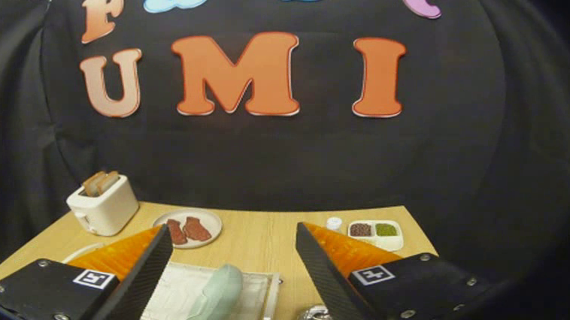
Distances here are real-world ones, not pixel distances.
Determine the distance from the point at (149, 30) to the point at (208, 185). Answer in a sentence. The direct distance between the point at (149, 30) and the point at (208, 185) works out to 61.8 cm.
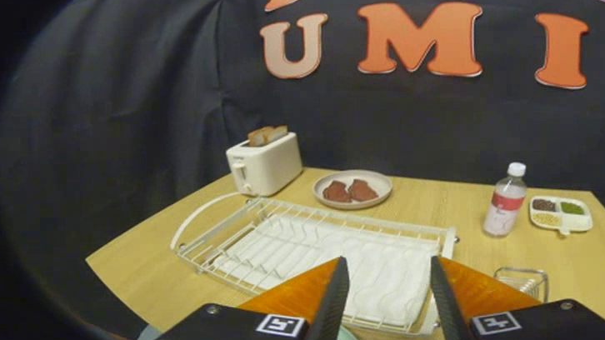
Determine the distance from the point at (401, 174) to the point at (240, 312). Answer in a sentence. The direct distance between the point at (401, 174) and the point at (240, 312) works out to 80.0 cm.
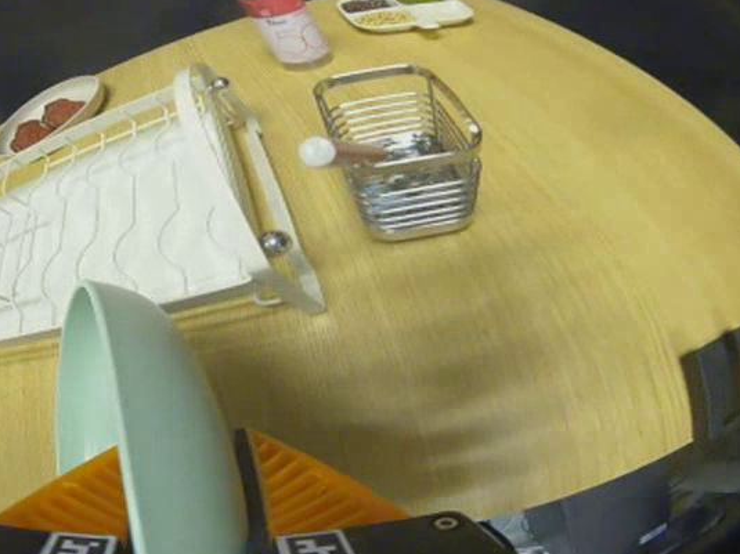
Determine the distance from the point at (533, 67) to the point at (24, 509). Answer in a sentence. The direct distance between the point at (533, 67) and the point at (24, 509) works out to 51.2 cm.
